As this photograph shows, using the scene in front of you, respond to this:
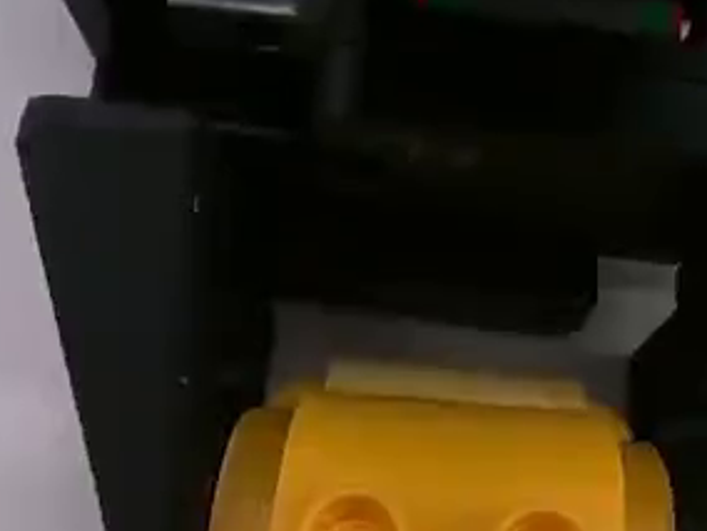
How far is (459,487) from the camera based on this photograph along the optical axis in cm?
8.8

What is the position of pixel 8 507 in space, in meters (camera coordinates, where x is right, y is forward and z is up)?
(-0.052, 0.146, -0.036)

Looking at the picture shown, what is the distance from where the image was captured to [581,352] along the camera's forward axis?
160 mm

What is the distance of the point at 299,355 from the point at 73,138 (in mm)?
68

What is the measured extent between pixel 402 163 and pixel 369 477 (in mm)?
36

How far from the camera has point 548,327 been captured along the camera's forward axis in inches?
6.08

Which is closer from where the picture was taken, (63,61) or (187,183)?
(187,183)

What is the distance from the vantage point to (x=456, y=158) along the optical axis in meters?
0.104

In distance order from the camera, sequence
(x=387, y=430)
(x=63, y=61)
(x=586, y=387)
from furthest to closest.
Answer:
(x=63, y=61) > (x=586, y=387) > (x=387, y=430)

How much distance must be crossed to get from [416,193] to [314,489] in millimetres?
45

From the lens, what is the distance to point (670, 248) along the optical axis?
4.84 inches

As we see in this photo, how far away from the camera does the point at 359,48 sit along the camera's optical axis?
0.101 meters

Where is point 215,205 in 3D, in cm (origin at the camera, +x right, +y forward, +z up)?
(-1.4, 10.3, 0.6)

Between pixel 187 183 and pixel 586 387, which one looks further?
pixel 586 387

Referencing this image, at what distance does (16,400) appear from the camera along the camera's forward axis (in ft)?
0.515

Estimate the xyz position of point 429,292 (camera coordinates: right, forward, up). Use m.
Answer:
(0.011, 0.145, -0.004)

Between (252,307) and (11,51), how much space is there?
0.361 feet

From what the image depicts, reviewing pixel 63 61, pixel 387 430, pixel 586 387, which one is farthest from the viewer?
pixel 63 61

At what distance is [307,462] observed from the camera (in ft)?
0.298

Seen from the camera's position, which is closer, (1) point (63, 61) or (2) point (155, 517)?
(2) point (155, 517)

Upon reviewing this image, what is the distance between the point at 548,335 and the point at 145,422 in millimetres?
78

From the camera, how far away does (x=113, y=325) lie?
3.96 inches
